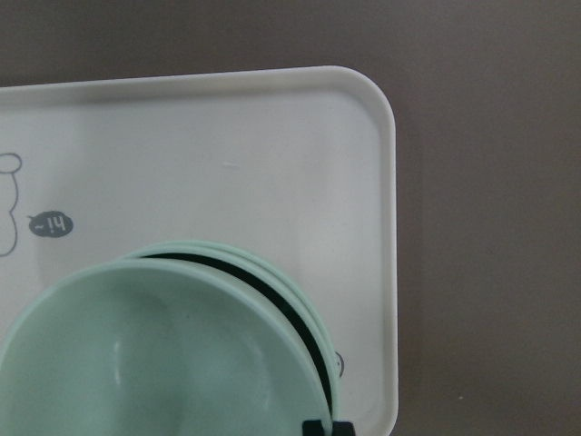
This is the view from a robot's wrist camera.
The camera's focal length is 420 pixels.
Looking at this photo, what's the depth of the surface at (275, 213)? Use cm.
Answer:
24.0 cm
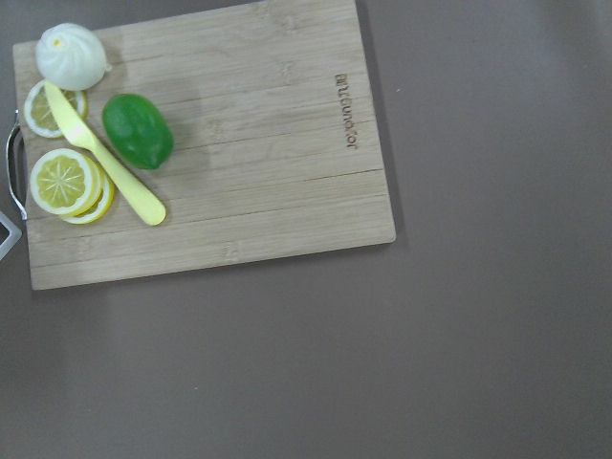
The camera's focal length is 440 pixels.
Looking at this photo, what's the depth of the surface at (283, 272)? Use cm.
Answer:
40.2 cm
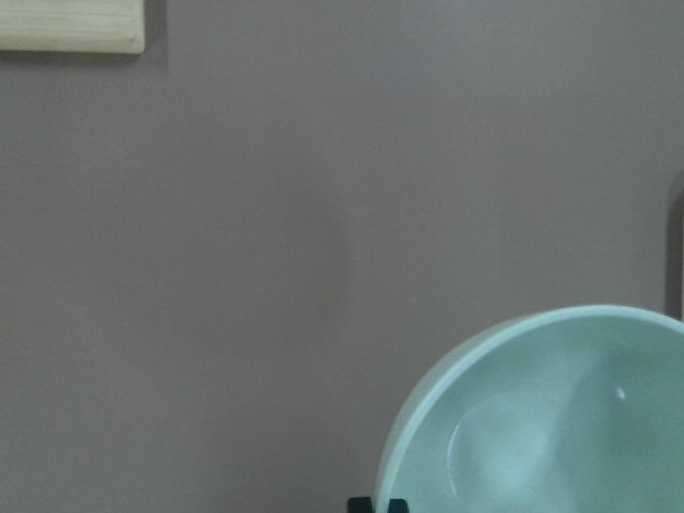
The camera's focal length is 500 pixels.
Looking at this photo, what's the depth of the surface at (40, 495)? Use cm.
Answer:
27.8 cm
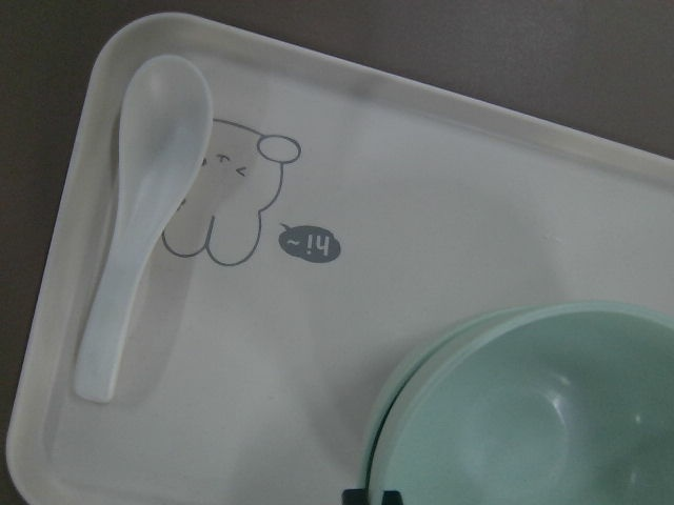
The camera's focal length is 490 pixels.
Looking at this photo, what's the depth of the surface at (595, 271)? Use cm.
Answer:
23.9 cm
